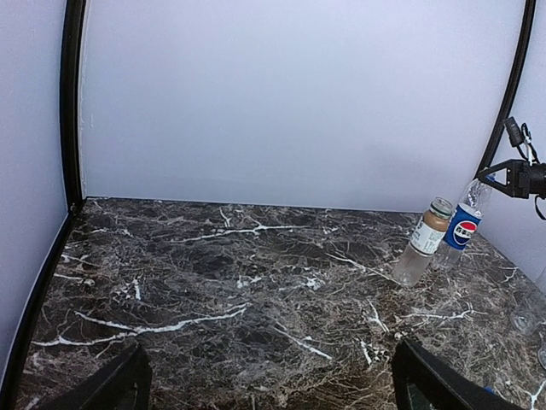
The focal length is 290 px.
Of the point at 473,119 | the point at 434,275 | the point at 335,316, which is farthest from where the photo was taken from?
the point at 473,119

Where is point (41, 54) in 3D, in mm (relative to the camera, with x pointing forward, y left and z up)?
(310, 340, 229)

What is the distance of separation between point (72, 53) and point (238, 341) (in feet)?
1.756

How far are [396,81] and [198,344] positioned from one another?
2.187 feet

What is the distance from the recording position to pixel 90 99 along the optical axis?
465mm

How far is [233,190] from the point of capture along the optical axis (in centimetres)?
64.3

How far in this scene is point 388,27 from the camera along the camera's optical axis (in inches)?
20.96

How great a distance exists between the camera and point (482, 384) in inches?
11.57

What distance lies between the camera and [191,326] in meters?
0.332

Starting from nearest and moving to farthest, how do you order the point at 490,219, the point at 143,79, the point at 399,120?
the point at 143,79 < the point at 399,120 < the point at 490,219

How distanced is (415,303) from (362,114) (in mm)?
422

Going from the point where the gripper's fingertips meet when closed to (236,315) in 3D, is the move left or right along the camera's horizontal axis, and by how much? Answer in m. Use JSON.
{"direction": "left", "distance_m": 0.041}

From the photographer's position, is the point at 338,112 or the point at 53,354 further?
the point at 338,112

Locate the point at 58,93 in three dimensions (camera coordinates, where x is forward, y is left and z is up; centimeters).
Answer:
(41.2, 37.7, 20.4)

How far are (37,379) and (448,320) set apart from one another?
596mm

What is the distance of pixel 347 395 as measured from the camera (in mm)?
282

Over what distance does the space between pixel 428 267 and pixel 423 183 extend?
13.19 inches

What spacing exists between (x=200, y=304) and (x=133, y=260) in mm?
129

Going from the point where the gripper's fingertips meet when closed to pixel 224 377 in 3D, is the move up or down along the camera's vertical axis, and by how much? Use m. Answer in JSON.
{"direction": "down", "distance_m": 0.133}

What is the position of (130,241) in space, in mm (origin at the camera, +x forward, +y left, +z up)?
(444, 223, -58)

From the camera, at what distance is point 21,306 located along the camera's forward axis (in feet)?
0.935

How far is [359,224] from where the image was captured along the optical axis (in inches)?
26.01

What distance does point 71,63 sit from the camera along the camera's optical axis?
1.308 ft

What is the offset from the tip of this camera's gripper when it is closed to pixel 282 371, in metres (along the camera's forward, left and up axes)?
(0.210, -0.017, -0.137)

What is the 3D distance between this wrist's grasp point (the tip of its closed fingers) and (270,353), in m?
0.260

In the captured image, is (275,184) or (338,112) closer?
(338,112)
